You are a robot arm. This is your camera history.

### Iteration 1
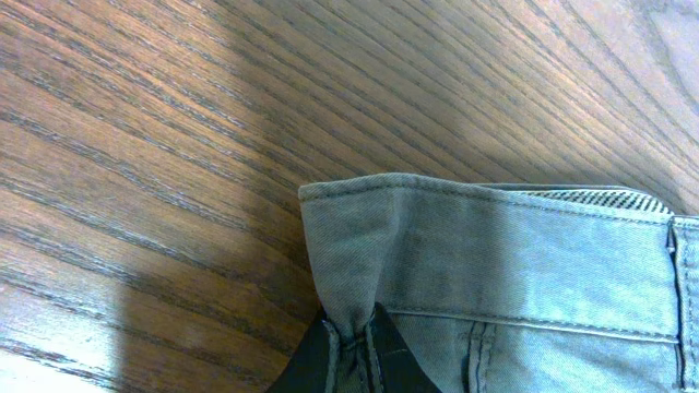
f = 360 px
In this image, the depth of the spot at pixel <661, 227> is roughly 13.9cm.
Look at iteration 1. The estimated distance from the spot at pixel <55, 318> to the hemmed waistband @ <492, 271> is 11.7cm.
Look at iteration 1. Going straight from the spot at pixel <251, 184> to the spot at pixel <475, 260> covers 7.2cm.

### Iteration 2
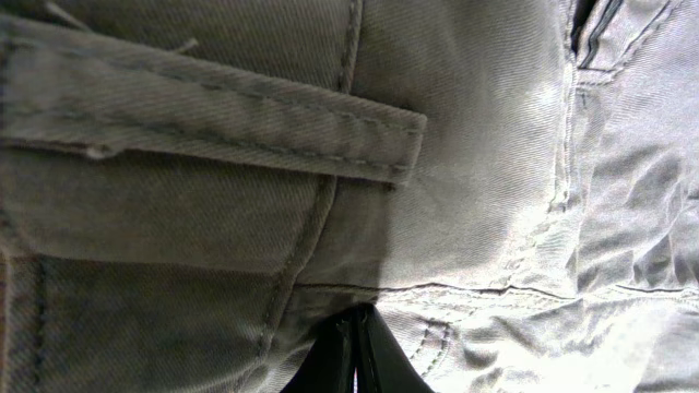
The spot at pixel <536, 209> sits 9.6cm from the camera.
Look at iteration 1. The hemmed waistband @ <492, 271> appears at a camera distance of 11.4cm.
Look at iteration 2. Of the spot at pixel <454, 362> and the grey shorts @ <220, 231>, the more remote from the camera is the spot at pixel <454, 362>.

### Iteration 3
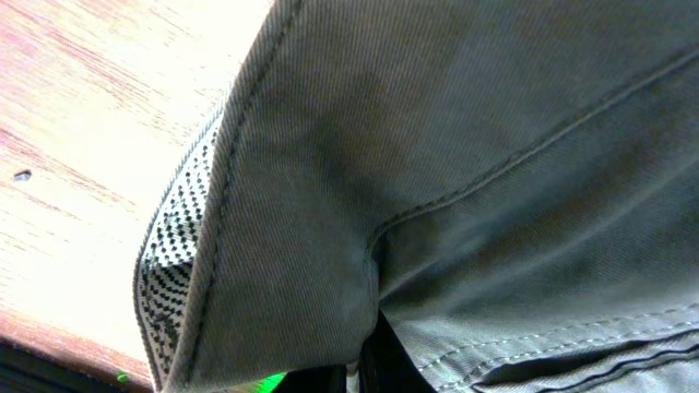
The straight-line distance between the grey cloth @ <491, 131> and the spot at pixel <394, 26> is 2.6cm.
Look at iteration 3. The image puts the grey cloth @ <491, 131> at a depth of 6.4cm.
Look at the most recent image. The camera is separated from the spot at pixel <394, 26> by 5.4cm.
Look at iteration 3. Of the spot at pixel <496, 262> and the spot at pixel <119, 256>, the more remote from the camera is the spot at pixel <119, 256>.
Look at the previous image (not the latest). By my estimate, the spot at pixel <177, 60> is 5.0cm from the camera.
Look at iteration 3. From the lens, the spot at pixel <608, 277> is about 8.0cm away.
